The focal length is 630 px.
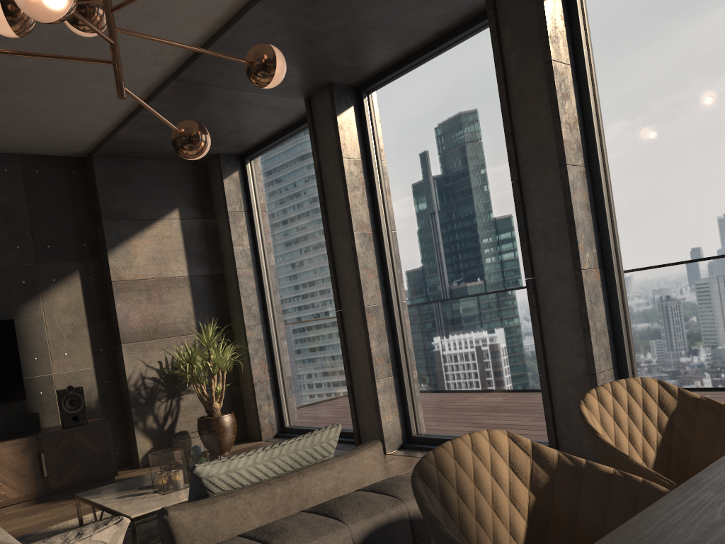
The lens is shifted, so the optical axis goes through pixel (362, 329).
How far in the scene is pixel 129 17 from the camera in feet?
12.0

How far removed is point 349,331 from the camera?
5.24 m

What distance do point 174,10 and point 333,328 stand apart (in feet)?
9.76

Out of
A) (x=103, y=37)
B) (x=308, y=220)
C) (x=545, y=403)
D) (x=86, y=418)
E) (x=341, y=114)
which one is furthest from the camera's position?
(x=308, y=220)

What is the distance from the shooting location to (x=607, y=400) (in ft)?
5.55

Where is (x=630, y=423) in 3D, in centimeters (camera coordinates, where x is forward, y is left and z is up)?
(171, -73, -26)

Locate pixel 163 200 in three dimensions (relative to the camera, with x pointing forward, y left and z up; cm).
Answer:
(636, 202, 131)

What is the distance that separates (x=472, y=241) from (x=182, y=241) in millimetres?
3309

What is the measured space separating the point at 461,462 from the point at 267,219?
550 centimetres

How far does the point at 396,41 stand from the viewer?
4.41 meters

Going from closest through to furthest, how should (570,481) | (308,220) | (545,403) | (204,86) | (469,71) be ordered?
1. (570,481)
2. (545,403)
3. (469,71)
4. (204,86)
5. (308,220)

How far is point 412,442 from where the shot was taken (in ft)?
16.9

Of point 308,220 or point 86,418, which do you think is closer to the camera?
point 86,418

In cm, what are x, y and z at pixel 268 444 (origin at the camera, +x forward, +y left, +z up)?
(626, 94, -115)

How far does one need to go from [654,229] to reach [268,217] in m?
3.95

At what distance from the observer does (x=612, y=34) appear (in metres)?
3.56

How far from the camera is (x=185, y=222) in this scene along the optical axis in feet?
21.3

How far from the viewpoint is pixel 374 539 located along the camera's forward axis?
5.52ft

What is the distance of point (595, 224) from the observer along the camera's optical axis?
12.1 feet

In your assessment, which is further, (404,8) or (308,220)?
(308,220)

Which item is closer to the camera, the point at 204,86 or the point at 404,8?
the point at 404,8

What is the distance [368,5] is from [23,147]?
11.6 feet

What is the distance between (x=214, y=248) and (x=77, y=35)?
3037 mm
